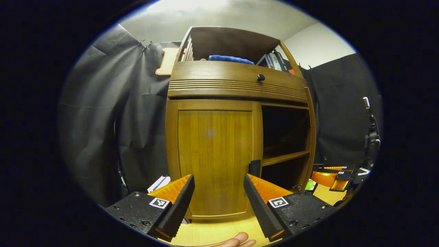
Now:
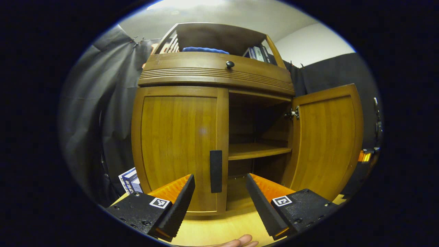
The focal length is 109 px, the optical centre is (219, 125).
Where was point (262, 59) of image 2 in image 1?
[279, 67]
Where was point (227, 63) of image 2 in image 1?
[258, 76]
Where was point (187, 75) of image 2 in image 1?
[221, 89]
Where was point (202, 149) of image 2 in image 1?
[241, 159]
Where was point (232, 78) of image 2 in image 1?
[263, 91]
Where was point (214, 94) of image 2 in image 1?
[249, 108]
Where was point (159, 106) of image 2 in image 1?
[197, 120]
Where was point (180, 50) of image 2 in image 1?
[194, 55]
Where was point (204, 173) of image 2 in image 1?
[240, 180]
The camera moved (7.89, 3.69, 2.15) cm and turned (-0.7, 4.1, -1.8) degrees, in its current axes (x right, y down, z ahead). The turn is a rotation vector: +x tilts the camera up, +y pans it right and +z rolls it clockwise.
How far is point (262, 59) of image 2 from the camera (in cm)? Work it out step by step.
Match in image 1: (279, 67)
Lens distortion: too large to triangulate
Depth ≈ 44.9 cm
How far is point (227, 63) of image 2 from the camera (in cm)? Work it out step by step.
Match in image 1: (258, 76)
Lens distortion: too large to triangulate
Depth ≈ 27.2 cm
